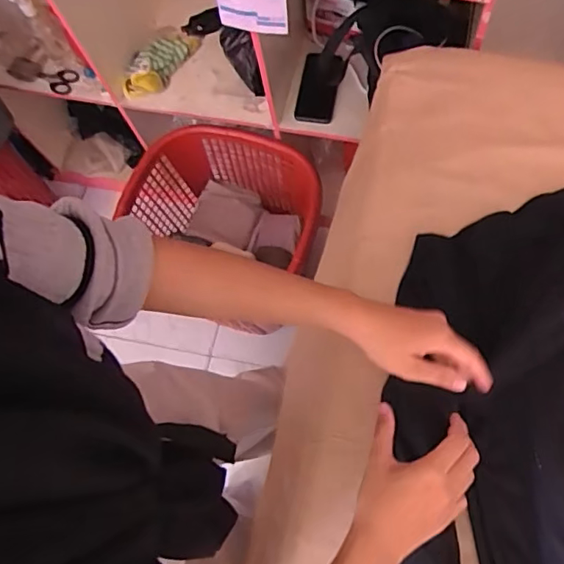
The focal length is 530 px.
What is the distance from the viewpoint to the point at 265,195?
1429 mm

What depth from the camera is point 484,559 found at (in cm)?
51.7

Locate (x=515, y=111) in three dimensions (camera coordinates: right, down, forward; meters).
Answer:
(0.297, -0.216, 0.645)

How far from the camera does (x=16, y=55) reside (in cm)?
123.7

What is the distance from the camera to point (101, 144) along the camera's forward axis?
5.043 feet

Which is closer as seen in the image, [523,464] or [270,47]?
[523,464]

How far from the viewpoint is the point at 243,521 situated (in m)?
0.997

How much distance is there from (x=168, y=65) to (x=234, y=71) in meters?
0.148

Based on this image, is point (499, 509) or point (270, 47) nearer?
point (499, 509)

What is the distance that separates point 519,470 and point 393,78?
1.701 feet

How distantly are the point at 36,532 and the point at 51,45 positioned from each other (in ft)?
3.981

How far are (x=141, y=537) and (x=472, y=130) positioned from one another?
568 millimetres

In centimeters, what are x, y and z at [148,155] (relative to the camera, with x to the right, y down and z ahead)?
(-30.0, -28.8, 122.3)

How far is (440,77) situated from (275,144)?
0.488 metres

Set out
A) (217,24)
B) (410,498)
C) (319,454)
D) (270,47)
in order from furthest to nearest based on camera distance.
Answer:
(270,47)
(217,24)
(319,454)
(410,498)

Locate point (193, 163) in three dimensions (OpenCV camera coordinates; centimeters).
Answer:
(-20.4, -27.7, 124.7)

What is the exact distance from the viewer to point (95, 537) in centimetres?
28.2

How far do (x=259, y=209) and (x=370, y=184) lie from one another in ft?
2.291

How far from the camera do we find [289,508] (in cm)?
58.3

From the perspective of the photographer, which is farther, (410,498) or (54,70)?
(54,70)

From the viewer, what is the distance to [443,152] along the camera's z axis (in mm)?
644

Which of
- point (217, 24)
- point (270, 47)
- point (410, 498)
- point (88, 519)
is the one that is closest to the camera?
point (88, 519)

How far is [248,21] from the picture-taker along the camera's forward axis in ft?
2.597
